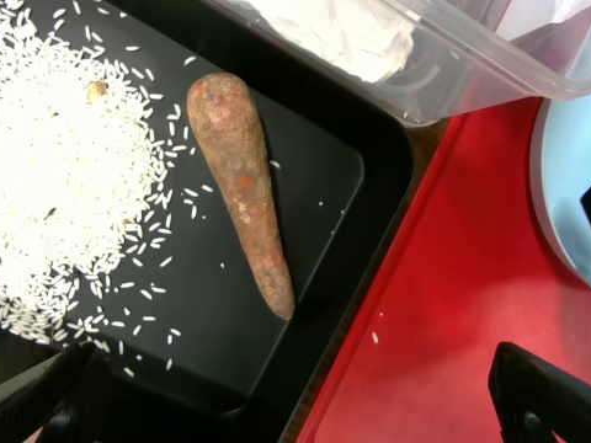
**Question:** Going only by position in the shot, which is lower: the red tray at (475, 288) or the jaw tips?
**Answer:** the jaw tips

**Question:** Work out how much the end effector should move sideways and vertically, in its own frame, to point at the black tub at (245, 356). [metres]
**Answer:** left by 0.028 / down by 0.088

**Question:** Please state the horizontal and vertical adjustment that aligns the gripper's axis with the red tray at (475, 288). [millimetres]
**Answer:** right by 108 / down by 70

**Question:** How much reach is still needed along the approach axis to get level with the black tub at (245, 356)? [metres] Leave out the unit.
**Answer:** 0.091

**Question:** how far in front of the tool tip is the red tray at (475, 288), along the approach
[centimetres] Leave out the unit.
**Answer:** 12.9

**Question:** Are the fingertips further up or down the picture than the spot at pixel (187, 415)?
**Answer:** up

